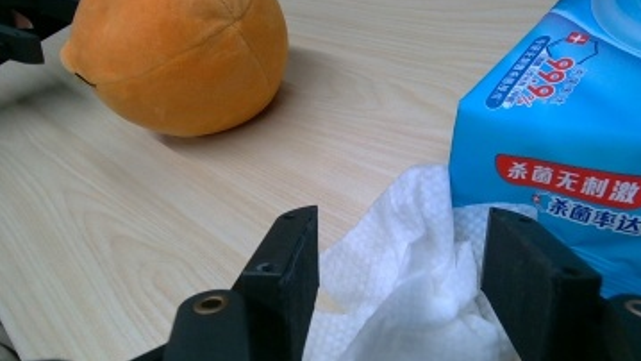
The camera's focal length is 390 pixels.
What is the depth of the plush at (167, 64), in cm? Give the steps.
Actual size: about 12.8 cm
Opposite edges: (65, 64), (284, 64)
Apparent size = 284 - 65 = 219 px
Depth = focal length * actual size / apparent size = 390 * 12.8 / 219 = 22.8 cm
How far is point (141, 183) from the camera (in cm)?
26.3
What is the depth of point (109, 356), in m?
0.183
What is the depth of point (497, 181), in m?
0.141
